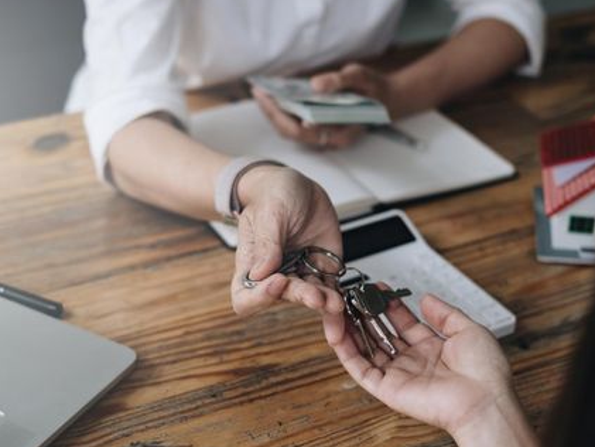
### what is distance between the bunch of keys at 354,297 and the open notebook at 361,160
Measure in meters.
0.241

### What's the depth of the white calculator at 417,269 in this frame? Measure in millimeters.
936

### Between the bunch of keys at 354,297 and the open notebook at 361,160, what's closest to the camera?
bunch of keys

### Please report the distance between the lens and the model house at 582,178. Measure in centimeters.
95.6

